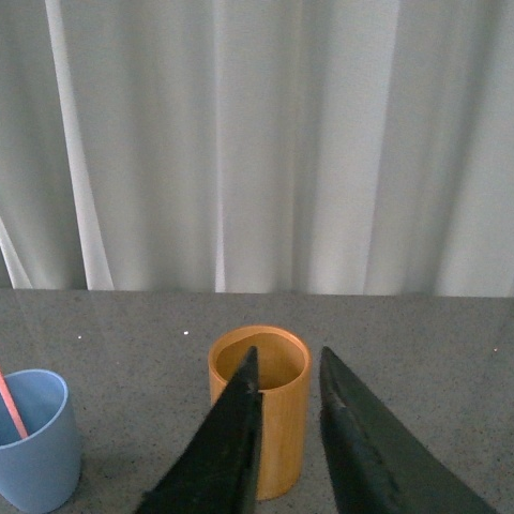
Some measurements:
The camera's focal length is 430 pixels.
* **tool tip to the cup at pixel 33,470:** 303 millimeters.
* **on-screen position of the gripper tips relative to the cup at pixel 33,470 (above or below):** Above.
